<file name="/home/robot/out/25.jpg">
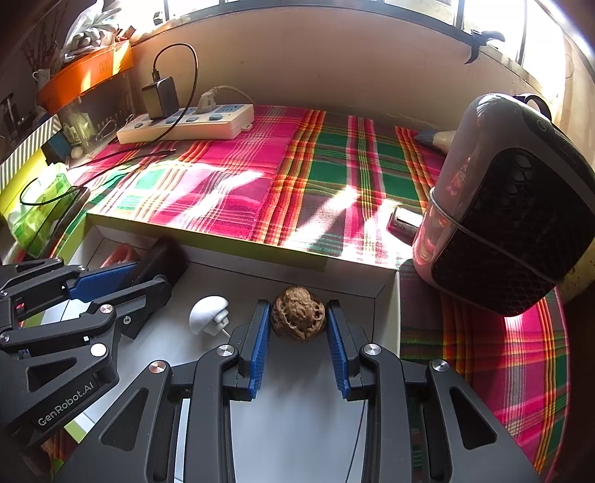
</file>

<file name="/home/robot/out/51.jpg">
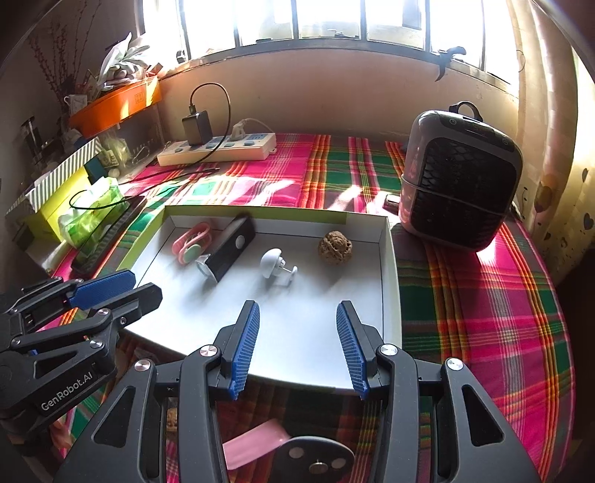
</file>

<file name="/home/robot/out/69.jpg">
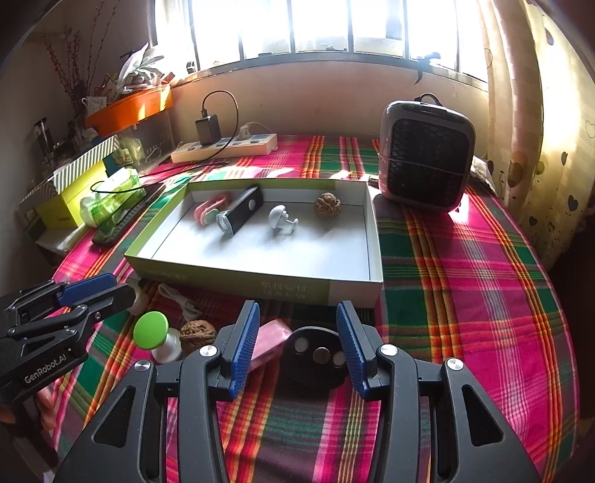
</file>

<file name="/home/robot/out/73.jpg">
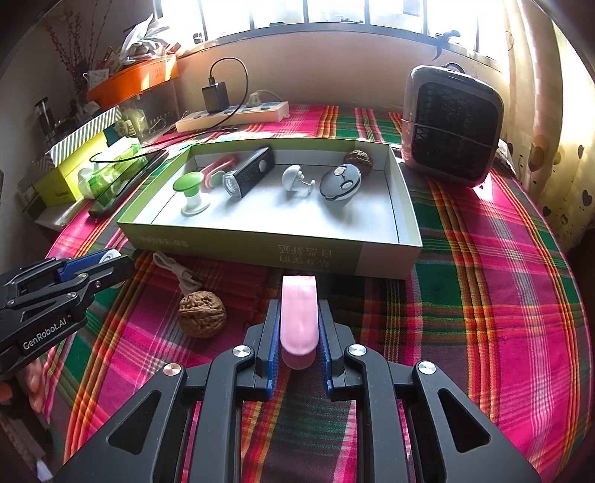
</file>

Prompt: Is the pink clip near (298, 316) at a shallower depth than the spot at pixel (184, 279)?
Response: Yes

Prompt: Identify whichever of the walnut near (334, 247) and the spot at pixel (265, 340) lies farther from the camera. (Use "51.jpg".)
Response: The walnut near (334, 247)

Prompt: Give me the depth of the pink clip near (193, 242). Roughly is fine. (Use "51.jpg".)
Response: Roughly 21 centimeters

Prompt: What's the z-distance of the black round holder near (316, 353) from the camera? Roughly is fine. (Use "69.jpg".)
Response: Roughly 13 centimeters

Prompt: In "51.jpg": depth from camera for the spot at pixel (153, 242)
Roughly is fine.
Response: Roughly 22 centimeters

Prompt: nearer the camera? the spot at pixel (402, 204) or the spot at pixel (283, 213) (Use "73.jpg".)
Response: The spot at pixel (402, 204)

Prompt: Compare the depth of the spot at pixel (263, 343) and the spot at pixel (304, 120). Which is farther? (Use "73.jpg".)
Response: The spot at pixel (304, 120)

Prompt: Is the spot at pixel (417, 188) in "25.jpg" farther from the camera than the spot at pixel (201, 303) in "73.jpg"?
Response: Yes

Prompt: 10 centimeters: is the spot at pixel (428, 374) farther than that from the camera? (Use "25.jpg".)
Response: No

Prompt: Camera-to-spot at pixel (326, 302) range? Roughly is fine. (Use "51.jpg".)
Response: Roughly 18 centimeters

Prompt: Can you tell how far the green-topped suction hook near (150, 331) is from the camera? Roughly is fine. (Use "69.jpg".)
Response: Roughly 14 centimeters

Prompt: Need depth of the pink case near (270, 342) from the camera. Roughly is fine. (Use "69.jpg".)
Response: Roughly 14 centimeters

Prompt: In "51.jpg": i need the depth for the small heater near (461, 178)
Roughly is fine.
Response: Roughly 15 centimeters

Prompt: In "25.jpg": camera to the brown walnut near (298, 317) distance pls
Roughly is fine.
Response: Roughly 10 centimeters

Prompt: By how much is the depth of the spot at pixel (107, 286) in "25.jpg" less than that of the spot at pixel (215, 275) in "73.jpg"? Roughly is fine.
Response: 5 centimeters

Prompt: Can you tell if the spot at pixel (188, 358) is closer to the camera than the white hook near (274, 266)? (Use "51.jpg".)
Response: Yes

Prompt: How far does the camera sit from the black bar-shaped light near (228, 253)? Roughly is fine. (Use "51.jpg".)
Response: Roughly 20 centimeters

